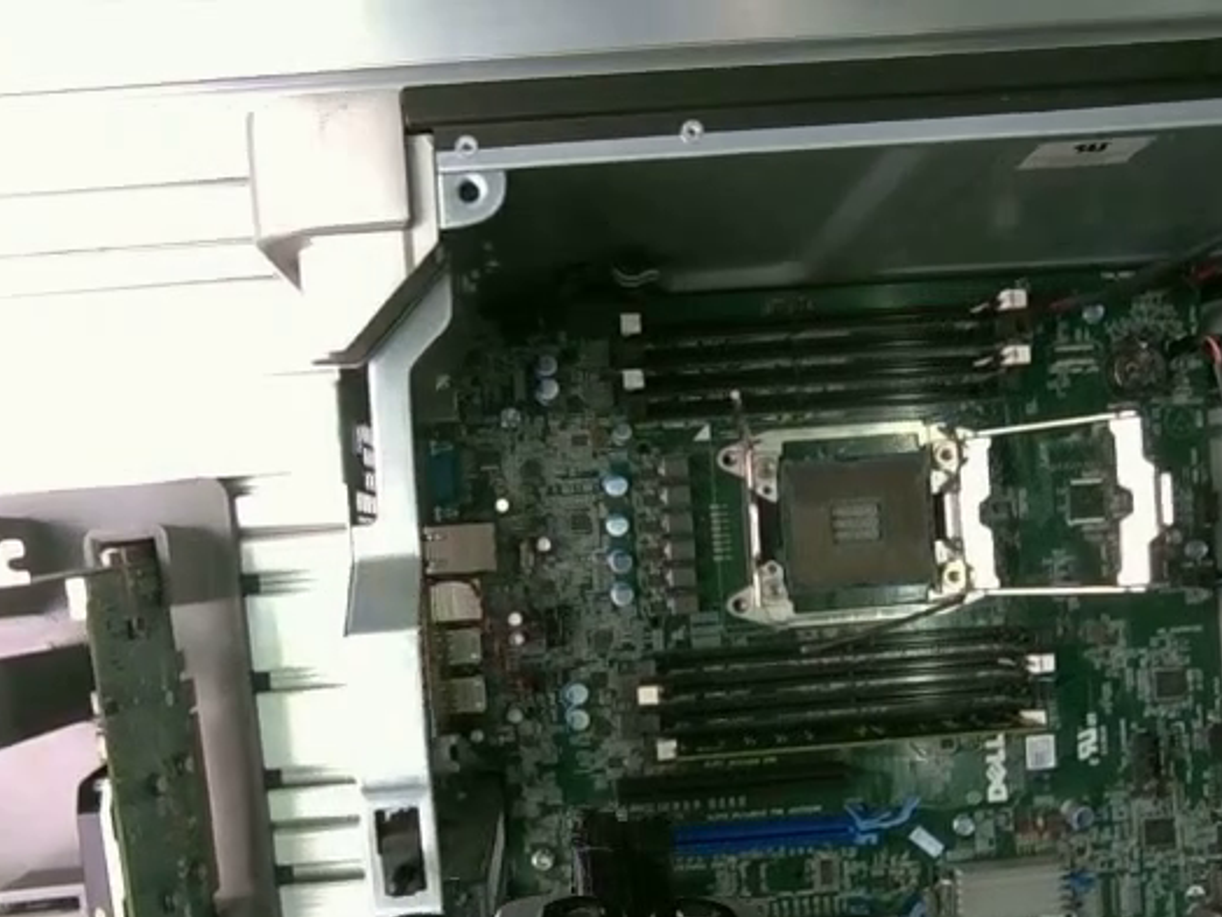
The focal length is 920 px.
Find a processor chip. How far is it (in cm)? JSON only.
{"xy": [859, 514], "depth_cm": 35.1}
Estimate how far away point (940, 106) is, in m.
0.202
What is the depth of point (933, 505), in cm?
35.1
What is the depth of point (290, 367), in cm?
36.7
